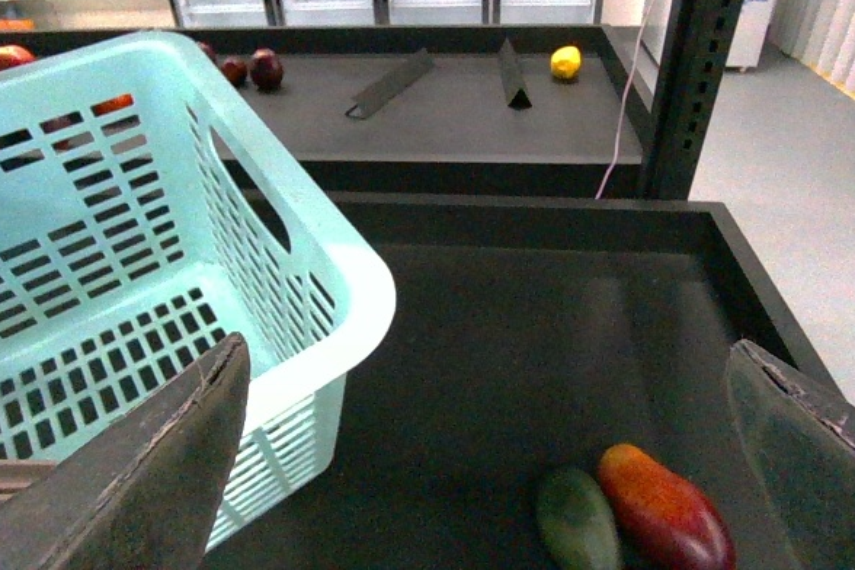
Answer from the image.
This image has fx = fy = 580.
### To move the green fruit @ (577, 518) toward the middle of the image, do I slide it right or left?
Left

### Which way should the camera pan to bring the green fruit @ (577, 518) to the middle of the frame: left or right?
Right

